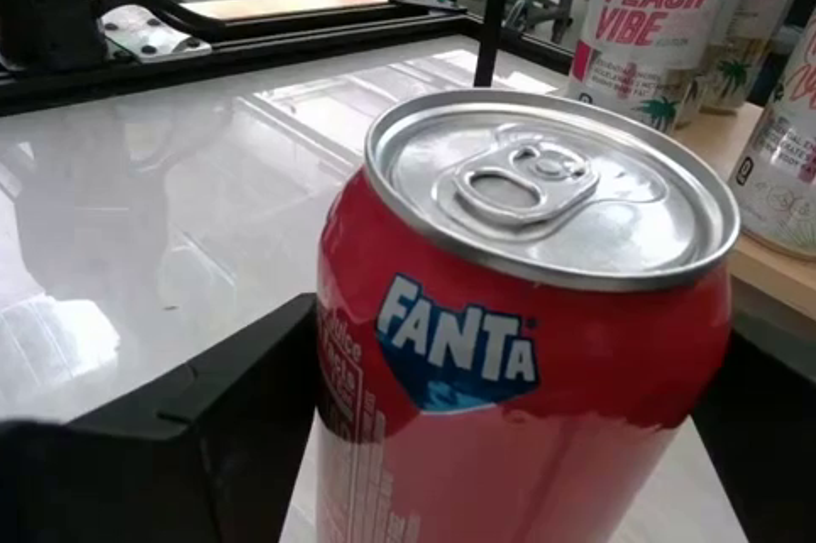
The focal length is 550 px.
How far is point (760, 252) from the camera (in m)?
0.219
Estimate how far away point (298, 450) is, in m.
0.087
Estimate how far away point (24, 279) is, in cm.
21.8
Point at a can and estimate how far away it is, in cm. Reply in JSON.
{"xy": [530, 232], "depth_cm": 7.5}
